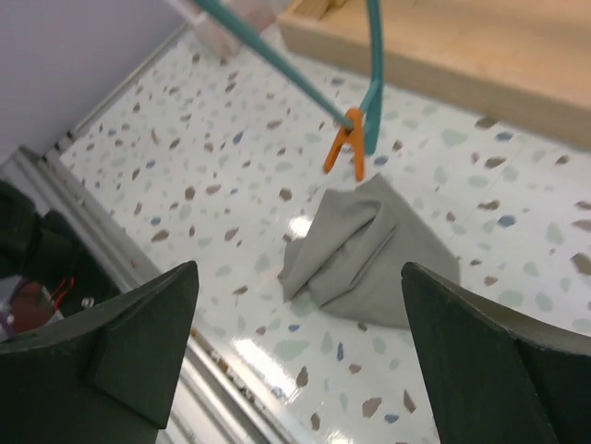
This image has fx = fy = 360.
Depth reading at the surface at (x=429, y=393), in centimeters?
roughly 11.8 centimetres

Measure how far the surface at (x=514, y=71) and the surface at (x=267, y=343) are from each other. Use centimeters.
roughly 40.7 centimetres

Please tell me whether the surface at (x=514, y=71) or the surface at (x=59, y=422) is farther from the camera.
the surface at (x=514, y=71)

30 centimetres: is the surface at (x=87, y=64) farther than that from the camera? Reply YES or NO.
YES

